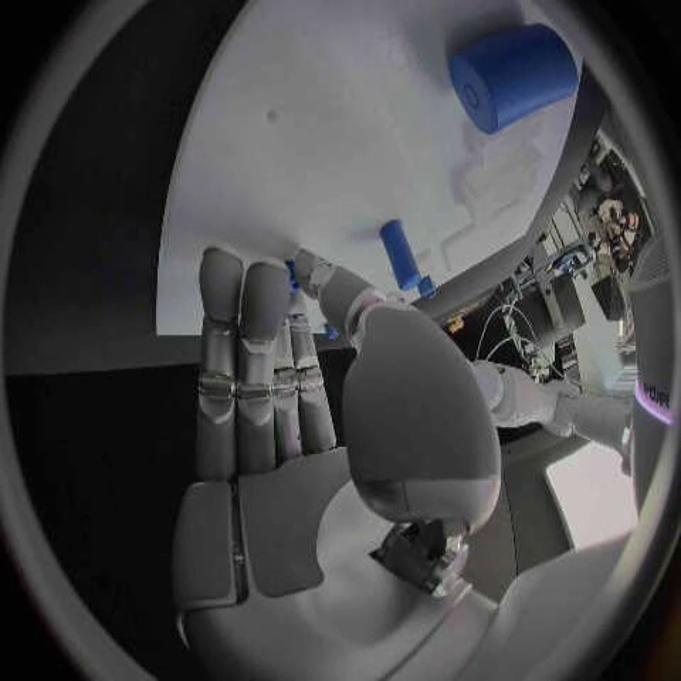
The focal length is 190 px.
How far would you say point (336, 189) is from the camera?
0.306 ft

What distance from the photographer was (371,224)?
0.128 metres

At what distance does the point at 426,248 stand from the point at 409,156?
120 millimetres

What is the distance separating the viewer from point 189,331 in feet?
0.549

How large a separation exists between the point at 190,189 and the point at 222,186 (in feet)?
0.048

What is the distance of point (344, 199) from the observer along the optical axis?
0.101 meters

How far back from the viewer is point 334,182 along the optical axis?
8.9 cm

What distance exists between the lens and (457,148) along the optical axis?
8.2 centimetres

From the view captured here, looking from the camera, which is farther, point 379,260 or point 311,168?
point 379,260

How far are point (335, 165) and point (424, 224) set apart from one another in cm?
10.7

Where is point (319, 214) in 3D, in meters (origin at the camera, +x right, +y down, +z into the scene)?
(-0.009, -0.060, 0.105)

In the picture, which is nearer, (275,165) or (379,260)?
(275,165)

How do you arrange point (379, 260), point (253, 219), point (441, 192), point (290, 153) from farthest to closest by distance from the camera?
point (379, 260)
point (441, 192)
point (253, 219)
point (290, 153)

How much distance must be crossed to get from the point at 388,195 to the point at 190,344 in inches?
10.80

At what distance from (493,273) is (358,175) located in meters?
0.512

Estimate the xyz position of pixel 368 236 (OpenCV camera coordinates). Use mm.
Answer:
(25, -64, 139)

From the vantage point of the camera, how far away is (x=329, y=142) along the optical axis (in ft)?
0.225

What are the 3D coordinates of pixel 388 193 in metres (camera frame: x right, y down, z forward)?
(0.034, -0.075, 0.106)

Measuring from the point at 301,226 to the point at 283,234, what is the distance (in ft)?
0.040

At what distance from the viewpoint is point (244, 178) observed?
69 mm

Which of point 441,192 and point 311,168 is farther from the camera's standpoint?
point 441,192

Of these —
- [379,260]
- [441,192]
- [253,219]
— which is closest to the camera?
[253,219]

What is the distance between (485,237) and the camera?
7.74 inches
